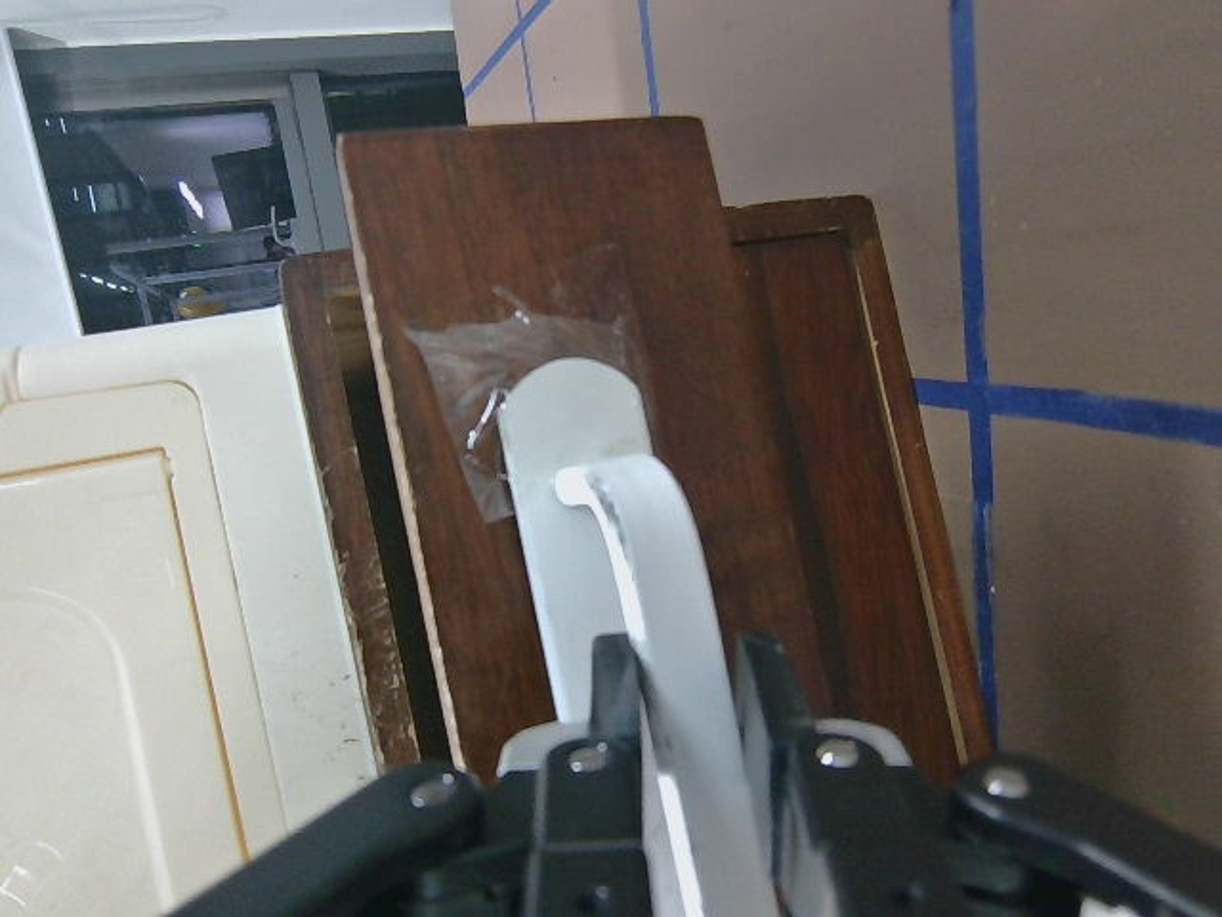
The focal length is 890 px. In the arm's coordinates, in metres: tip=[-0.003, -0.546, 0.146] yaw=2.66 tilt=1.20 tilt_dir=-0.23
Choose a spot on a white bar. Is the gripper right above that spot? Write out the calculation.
White bar: at (638, 554)
Spot straight below the gripper: right of the image
Offset right in the image ≈ -0.002 m
Offset up in the image ≈ 0.026 m
Image right, in the arm's axes = (cos(yaw), sin(yaw)) = (cos(2.66), sin(2.66)) = (-0.886, 0.463)
Image up, in the arm's axes = (-sin(yaw), cos(yaw)) = (-0.463, -0.886)
Move = offset right × image right + offset up × image up = -0.002 × (-0.886, 0.463) + 0.026 × (-0.463, -0.886) = (-0.010, -0.024) m
Target = tip + move = (-0.003, -0.546) + (-0.010, -0.024) = (-0.013, -0.570) m
Length of the move = √((-0.010)² + (-0.024)²) = 0.026 m
Lined up (within 0.02 m)? 0.026 ≥ 0.02, so no
